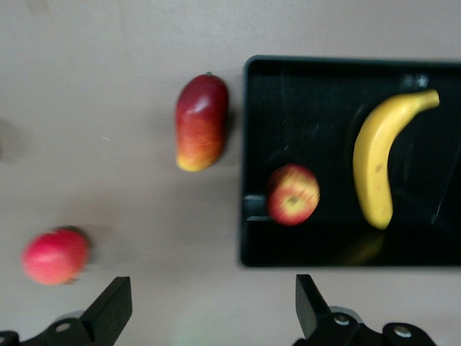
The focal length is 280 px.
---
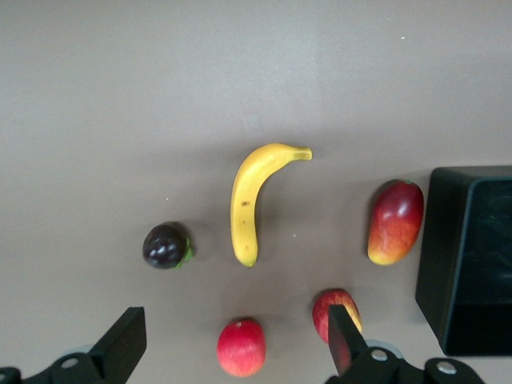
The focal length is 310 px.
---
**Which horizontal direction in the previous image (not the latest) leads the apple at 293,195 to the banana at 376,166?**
Right

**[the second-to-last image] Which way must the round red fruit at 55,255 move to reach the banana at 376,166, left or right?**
Right

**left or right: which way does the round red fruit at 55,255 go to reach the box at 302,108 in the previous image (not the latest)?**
Right

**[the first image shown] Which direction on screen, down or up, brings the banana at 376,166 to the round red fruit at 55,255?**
Down

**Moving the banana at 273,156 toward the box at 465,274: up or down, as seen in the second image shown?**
Down

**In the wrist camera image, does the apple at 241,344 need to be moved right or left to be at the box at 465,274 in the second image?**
Right

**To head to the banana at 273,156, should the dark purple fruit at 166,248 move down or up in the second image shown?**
Up

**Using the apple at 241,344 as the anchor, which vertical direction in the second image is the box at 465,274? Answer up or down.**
Up

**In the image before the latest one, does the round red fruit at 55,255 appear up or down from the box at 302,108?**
Down

